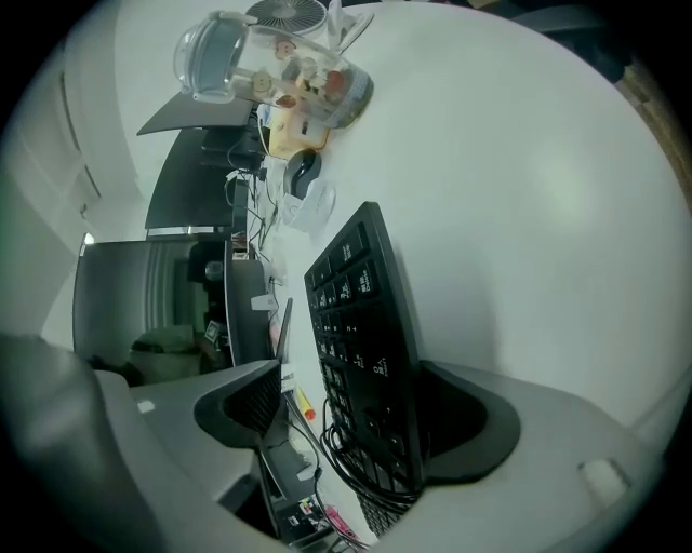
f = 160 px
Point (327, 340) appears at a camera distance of 11.8cm.
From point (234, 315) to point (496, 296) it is 37.4cm.
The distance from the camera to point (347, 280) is 9.6cm.
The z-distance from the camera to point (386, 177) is 11.5cm.
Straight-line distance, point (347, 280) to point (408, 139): 11.4cm.
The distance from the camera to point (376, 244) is 7.7cm.
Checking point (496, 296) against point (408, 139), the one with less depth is point (496, 296).
